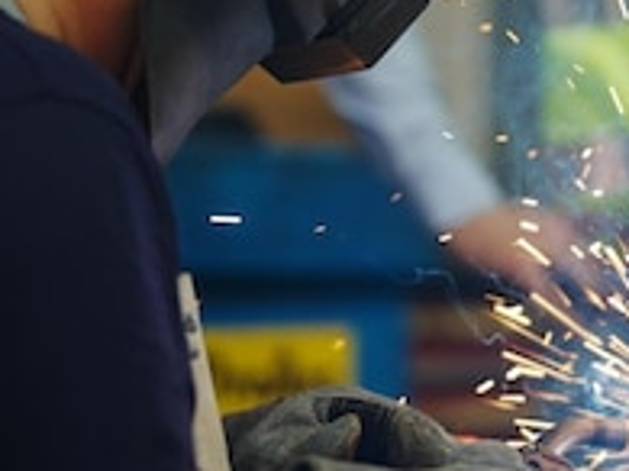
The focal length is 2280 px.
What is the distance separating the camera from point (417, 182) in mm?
2562

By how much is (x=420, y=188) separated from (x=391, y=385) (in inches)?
32.9

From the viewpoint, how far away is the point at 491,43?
2.08 metres

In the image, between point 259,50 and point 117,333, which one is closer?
point 117,333

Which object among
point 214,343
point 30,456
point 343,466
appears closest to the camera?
point 30,456

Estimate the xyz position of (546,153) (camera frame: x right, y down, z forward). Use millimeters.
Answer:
(208, -74, 2040)

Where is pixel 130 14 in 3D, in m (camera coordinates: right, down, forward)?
(-0.11, -0.13, 1.34)

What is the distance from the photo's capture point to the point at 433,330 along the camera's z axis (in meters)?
3.47

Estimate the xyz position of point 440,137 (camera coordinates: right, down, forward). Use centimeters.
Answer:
(14, -11, 253)

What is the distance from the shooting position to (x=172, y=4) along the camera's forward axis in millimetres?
1331

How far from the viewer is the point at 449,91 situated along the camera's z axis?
2320 millimetres

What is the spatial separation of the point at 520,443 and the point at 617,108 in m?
0.61

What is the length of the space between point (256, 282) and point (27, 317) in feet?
7.01

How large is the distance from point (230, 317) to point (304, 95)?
0.44 m

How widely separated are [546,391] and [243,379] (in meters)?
1.18

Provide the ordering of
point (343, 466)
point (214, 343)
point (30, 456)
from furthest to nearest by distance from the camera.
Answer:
point (214, 343)
point (343, 466)
point (30, 456)

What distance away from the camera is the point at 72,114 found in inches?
44.9

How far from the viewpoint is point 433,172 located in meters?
2.52

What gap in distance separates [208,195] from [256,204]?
83 millimetres

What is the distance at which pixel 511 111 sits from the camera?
6.75ft

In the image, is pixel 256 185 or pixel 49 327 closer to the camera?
pixel 49 327

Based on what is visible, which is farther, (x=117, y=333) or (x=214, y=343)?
(x=214, y=343)

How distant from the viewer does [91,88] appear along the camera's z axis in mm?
1168
